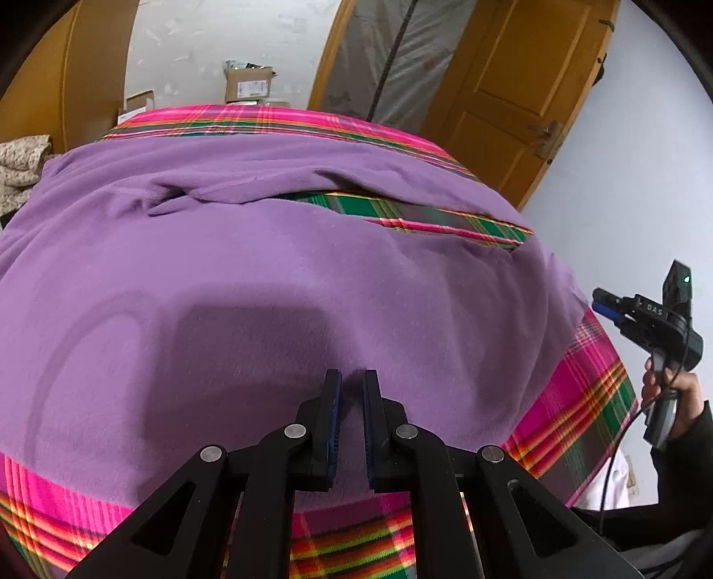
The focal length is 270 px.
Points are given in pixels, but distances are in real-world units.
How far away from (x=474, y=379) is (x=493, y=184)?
1.228 meters

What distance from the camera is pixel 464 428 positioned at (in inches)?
5.17

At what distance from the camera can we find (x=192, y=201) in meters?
0.175

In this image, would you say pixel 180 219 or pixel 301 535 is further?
pixel 180 219

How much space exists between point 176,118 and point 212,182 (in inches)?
14.07

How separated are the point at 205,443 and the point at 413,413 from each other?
98 millimetres

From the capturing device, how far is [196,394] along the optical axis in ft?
0.334

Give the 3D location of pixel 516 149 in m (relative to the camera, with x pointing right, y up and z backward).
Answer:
(0.700, 0.681, -0.897)

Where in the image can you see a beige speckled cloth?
(20, 165)

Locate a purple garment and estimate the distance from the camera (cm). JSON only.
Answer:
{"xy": [268, 276], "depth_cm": 14.8}

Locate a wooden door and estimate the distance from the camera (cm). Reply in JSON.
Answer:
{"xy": [513, 98], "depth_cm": 84.0}

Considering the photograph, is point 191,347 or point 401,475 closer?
point 401,475

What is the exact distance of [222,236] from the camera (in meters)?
0.162

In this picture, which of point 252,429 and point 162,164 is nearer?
point 252,429

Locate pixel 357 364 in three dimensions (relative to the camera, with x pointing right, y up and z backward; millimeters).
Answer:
(1, -28, -133)

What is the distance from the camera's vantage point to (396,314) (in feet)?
0.531

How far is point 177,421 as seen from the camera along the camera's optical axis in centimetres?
9.2

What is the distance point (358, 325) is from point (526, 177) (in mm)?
1151

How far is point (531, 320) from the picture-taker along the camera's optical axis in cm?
19.5

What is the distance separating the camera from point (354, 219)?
0.674 feet
